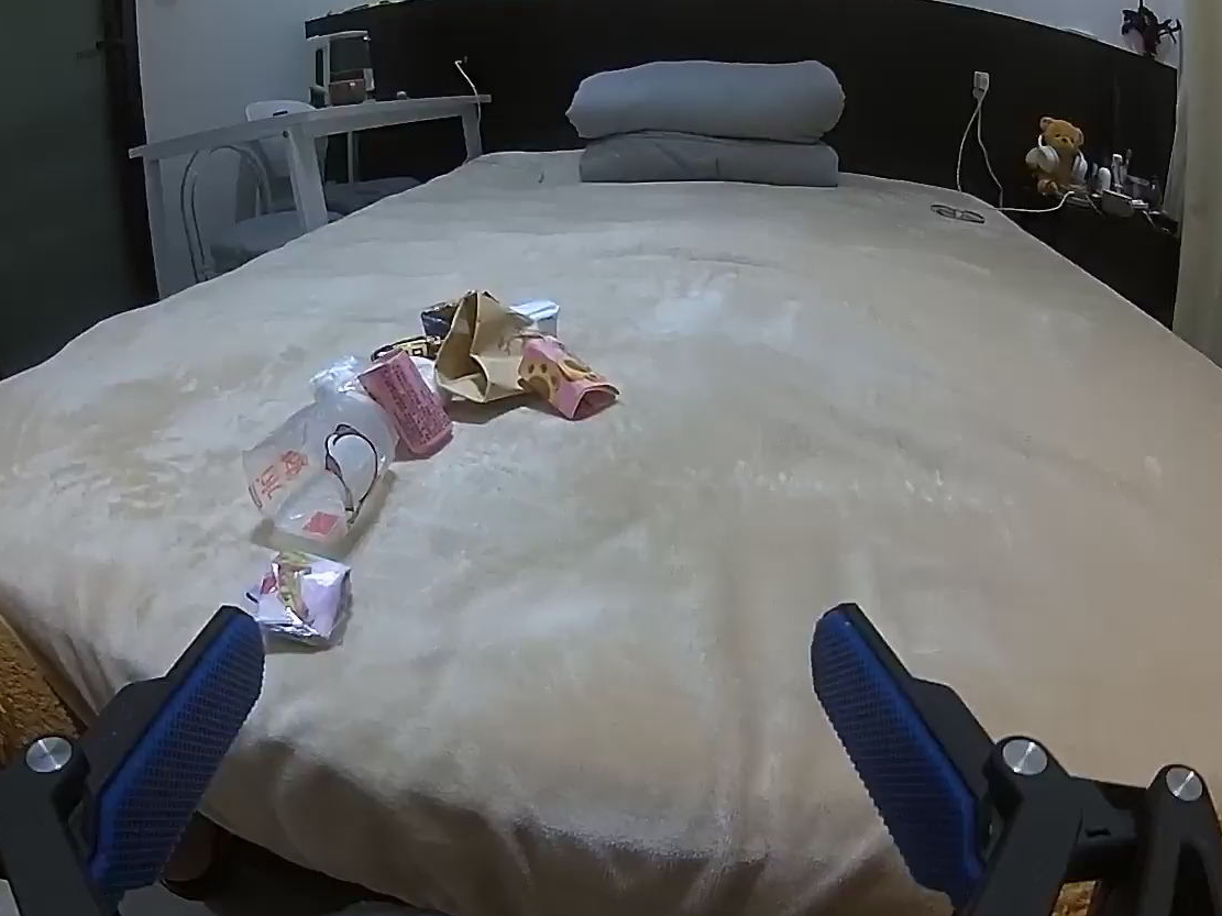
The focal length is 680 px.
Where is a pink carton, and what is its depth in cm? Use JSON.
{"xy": [410, 405], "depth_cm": 41.7}
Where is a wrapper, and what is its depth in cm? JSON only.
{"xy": [304, 599], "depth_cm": 30.7}
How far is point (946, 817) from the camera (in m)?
0.06
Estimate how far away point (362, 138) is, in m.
2.22
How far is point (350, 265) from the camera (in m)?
0.86
